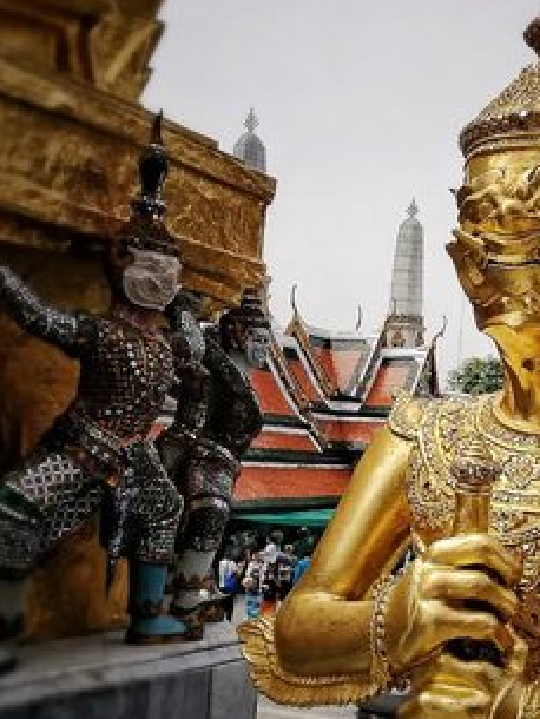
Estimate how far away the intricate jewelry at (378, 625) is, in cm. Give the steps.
Edge pixels: (382, 577), (380, 691)
Actual size: about 11.8 cm
Apparent size = sqrt((382 - 380)^2 + (691 - 577)^2) = 114 px
Focal length: about 1100 px
Depth = focal length * actual size / apparent size = 1100 * 11.8 / 114 = 113.9 cm
